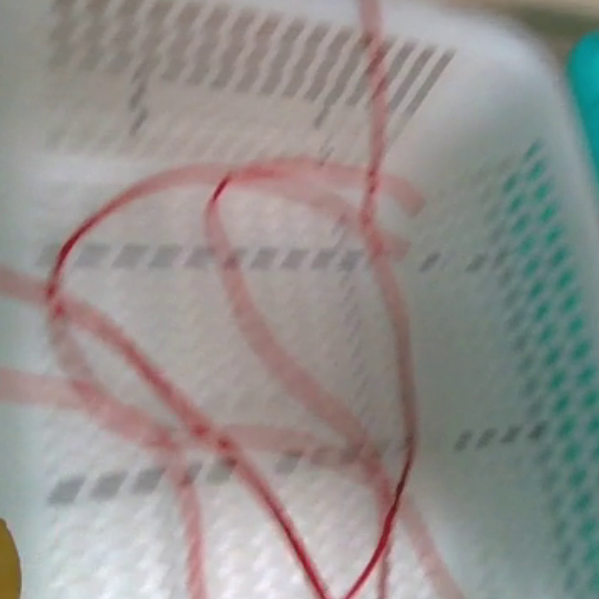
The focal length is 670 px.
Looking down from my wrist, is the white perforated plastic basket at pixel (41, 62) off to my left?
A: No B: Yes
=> B
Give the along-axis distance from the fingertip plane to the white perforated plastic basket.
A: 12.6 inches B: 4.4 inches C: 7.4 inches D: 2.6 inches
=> C
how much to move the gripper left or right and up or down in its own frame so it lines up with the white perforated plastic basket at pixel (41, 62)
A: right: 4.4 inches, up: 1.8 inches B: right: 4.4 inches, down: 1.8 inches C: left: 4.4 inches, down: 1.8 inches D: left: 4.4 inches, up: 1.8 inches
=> D
